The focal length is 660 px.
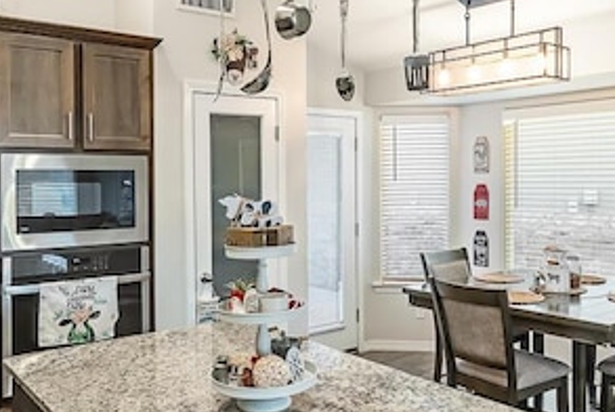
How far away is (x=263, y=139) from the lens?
4161mm

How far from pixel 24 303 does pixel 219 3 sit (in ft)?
6.57

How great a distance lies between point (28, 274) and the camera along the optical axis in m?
3.35

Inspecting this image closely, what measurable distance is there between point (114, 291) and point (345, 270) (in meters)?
2.53

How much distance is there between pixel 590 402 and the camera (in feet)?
13.5

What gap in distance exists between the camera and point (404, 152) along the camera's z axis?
5.75 meters

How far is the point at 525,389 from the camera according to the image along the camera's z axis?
3.25m

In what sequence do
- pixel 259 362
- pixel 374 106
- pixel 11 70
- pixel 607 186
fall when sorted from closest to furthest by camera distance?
pixel 259 362 → pixel 11 70 → pixel 607 186 → pixel 374 106

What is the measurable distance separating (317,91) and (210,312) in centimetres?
384

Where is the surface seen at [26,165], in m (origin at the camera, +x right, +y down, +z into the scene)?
(-1.40, -0.21, 3.32)

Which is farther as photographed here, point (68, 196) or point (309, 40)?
point (309, 40)

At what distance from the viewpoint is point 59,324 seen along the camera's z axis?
11.3 feet

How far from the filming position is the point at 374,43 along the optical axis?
497 centimetres

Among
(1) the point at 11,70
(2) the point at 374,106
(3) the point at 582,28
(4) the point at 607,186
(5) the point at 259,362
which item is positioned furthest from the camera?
(2) the point at 374,106

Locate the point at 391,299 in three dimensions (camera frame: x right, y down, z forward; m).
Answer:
(0.74, 0.81, 5.81)

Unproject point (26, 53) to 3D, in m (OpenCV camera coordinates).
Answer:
(-1.40, -0.76, 3.30)

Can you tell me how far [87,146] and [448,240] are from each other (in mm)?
3320

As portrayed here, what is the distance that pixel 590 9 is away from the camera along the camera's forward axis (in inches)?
151

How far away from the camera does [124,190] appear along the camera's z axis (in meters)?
3.62

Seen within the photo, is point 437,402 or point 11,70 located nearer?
point 437,402

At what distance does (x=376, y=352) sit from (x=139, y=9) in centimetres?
345

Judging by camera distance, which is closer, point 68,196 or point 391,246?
point 68,196

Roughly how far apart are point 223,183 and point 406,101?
2.07 metres
